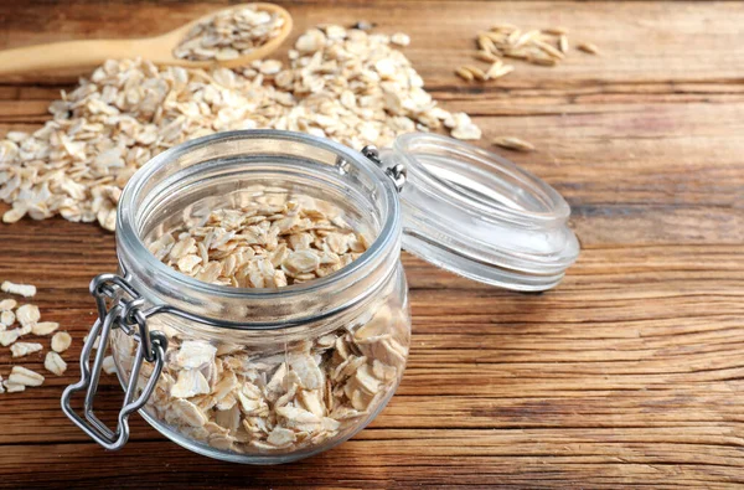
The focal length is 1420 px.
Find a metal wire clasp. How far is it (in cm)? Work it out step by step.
Pixel: (145, 351)
Edge pixels: (104, 447), (125, 279)
Span in the image = sqrt((125 - 104)**2 + (447 - 279)**2) = 169 px
Physical span ~ 5.4 cm
Depth = focal length * physical span / span in the image = 1420 * 5.4 / 169 = 45.4 cm
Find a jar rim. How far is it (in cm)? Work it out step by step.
Pixel: (256, 293)
Edge pixels: (117, 218), (399, 213)
Span in the image = sqrt((399 - 117)**2 + (218 - 213)**2) = 282 px
Physical span ~ 9.4 cm
Depth = focal length * physical span / span in the image = 1420 * 9.4 / 282 = 47.3 cm
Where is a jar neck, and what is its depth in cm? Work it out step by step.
Pixel: (241, 170)
Edge pixels: (117, 222), (399, 227)
Span in the image = sqrt((399 - 117)**2 + (227 - 222)**2) = 282 px
Physical span ~ 9.9 cm
Depth = focal length * physical span / span in the image = 1420 * 9.9 / 282 = 49.9 cm
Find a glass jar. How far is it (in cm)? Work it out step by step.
Pixel: (311, 324)
Edge pixels: (66, 391), (542, 182)
Span in the image = sqrt((542 - 66)**2 + (391 - 182)**2) = 520 px
Physical span ~ 17.8 cm
Depth = focal length * physical span / span in the image = 1420 * 17.8 / 520 = 48.6 cm
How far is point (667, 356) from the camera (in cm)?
56.5
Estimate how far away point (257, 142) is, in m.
0.51
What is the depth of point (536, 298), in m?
0.59
